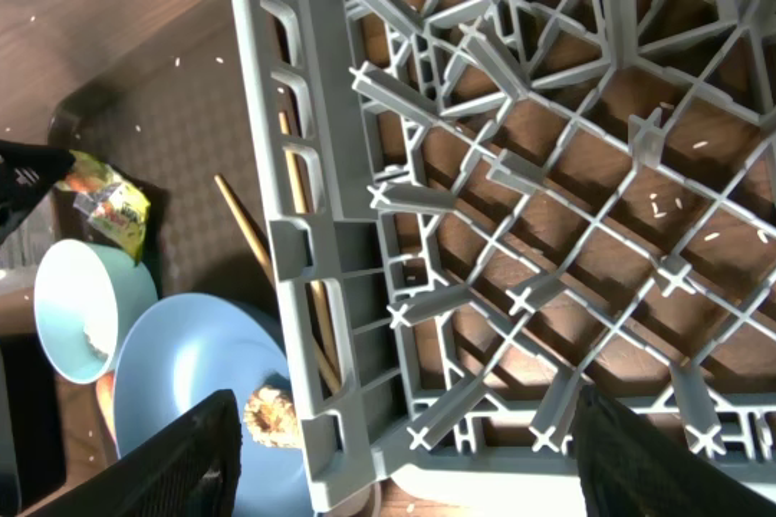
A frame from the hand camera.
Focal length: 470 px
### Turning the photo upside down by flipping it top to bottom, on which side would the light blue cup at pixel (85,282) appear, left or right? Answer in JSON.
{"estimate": "left"}

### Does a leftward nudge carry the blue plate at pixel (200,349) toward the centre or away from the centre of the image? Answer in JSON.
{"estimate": "away from the centre"}

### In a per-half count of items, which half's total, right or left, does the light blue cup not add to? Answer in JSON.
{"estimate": "right"}

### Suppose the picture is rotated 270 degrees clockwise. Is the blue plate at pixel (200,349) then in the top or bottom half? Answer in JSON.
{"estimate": "bottom"}

